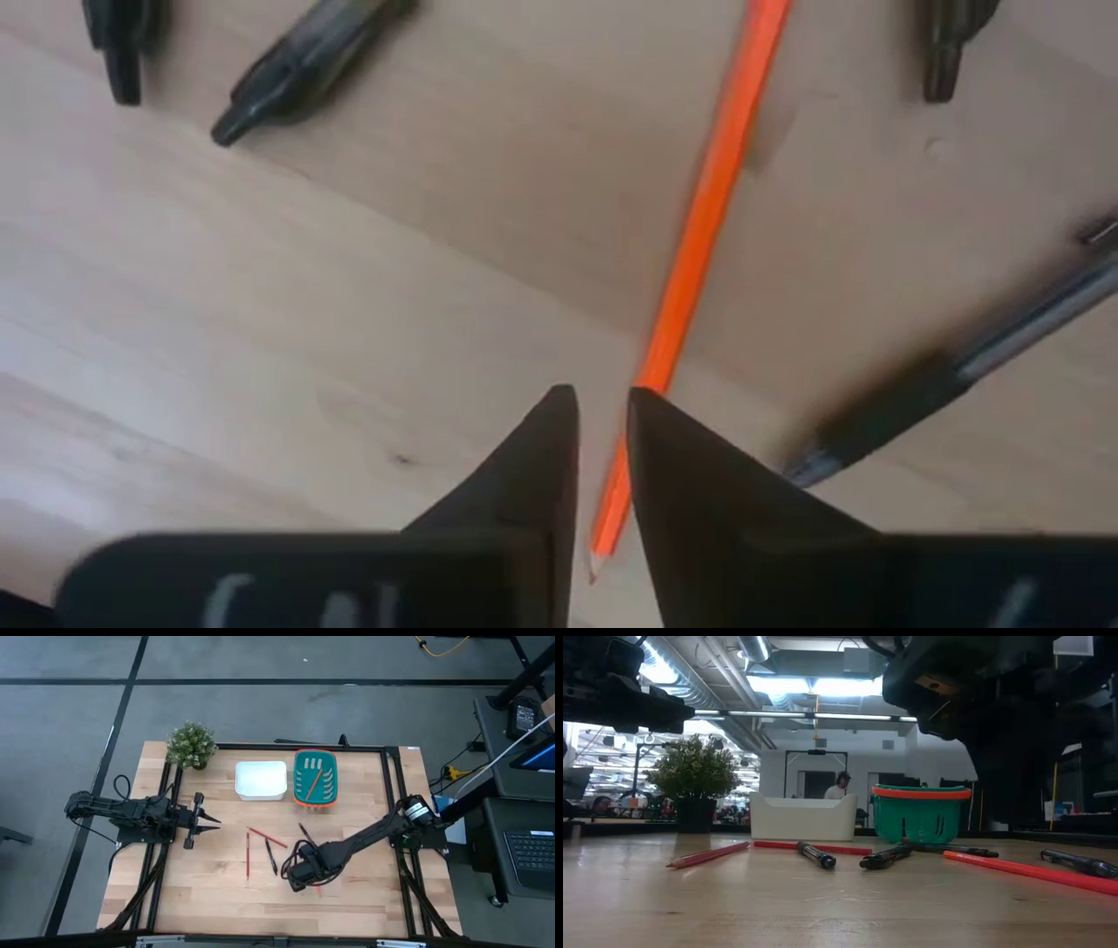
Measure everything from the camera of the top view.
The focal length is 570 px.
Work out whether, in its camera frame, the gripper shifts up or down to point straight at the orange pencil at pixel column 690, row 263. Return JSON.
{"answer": "up"}

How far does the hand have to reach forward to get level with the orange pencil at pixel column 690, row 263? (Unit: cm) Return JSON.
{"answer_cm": 3.9}

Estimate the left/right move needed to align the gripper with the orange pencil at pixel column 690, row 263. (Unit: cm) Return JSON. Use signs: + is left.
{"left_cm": -2.3}

